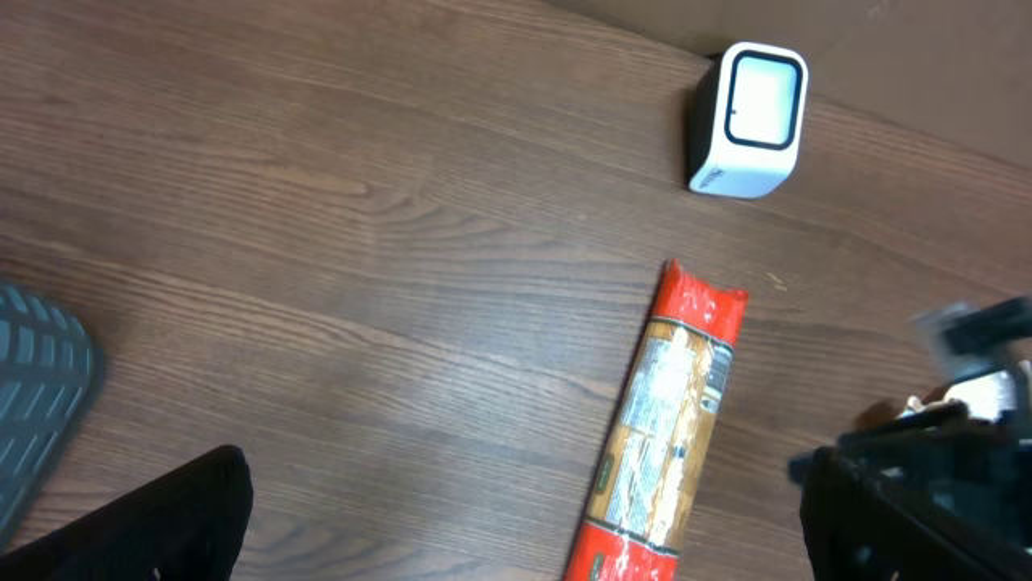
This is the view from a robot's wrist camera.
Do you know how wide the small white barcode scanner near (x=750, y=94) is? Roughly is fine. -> 98 mm
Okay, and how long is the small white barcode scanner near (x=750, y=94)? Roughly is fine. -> 138 mm
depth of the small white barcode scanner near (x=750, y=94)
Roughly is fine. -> 475 mm
